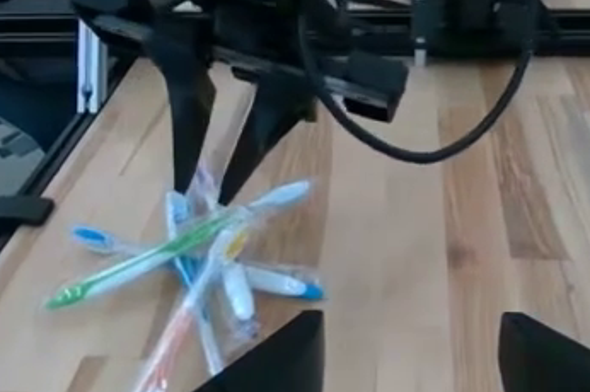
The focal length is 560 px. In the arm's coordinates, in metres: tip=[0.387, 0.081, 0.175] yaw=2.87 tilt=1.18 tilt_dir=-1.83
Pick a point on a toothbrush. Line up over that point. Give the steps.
Toothbrush: pixel (282, 196)
Going straight down, the gripper lands: below the image
Gap right in the image ≈ -0.073 m
Gap up in the image ≈ 0.242 m
Image right, in the arm's axes = (cos(yaw), sin(yaw)) = (cos(2.87), sin(2.87)) = (-0.963, 0.268)
Image up, in the arm's axes = (-sin(yaw), cos(yaw)) = (-0.268, -0.963)
Move = gap right · image right + gap up · image up = -0.073 · (-0.963, 0.268) + 0.242 · (-0.268, -0.963) = (0.005, -0.253) m
Goal = tip + move = (0.387, 0.081) + (0.005, -0.253) = (0.392, -0.172) m
Distance to move = √(0.005² + (-0.253)²) = 0.253 m
Lined up to begin with (within 0.02 m)? 0.253 ≥ 0.02, so no
